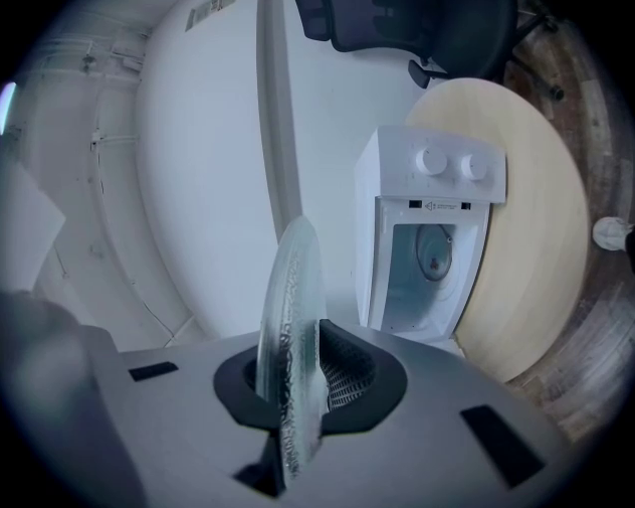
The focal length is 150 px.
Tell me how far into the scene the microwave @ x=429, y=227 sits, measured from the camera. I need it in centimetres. 38
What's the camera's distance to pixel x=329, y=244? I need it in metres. 1.10
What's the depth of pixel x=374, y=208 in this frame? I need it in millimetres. 221
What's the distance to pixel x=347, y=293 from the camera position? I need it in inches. 51
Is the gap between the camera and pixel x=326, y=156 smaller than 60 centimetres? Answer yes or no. no
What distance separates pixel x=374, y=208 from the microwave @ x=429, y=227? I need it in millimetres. 290
